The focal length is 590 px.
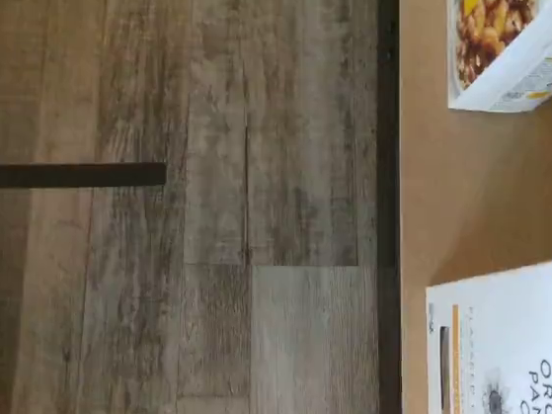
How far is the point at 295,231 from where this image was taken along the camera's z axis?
465 mm

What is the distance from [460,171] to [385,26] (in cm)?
16.3

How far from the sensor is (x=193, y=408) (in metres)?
0.437

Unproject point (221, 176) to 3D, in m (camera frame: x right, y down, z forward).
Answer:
(-0.043, -0.024, 0.471)

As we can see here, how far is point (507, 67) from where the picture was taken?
337 mm

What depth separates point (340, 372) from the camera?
44.6 centimetres

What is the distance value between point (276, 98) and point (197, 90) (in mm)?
64

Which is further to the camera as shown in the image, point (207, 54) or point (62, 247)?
point (207, 54)

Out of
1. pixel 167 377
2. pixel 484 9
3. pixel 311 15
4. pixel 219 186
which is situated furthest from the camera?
pixel 311 15

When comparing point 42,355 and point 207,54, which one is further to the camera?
point 207,54

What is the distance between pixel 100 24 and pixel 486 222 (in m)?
0.340

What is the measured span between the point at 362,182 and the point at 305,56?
115 mm

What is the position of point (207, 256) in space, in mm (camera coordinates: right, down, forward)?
(-53, 38, 458)

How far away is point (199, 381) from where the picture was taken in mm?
441

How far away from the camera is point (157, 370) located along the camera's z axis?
0.441m

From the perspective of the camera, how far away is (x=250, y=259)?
0.459 metres

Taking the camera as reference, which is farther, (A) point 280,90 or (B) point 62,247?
(A) point 280,90

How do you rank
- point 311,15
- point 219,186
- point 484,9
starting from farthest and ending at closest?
1. point 311,15
2. point 219,186
3. point 484,9

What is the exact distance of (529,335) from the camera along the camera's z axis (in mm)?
232

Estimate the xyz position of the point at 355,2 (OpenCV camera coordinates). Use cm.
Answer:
(6.7, -17.1, 50.4)

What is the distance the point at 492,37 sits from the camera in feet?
1.086

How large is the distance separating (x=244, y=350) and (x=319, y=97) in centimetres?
21.0

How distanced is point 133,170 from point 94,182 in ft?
0.104
